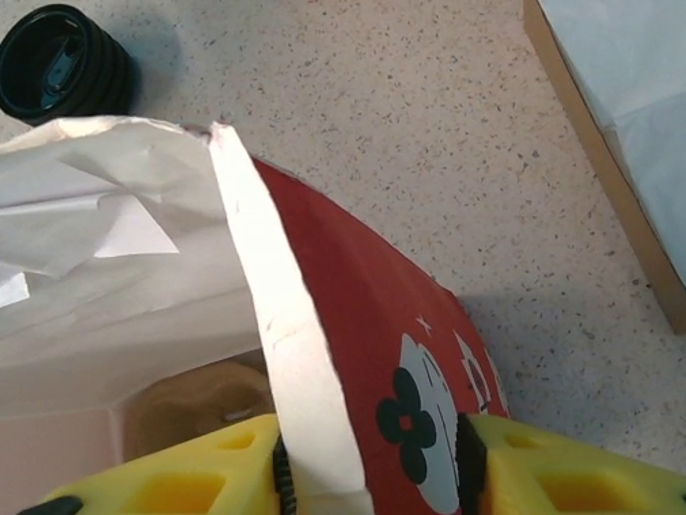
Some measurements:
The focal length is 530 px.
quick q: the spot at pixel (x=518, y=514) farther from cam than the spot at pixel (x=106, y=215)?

no

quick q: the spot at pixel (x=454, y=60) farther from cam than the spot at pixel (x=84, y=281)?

yes

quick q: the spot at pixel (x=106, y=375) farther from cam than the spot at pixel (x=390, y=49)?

no

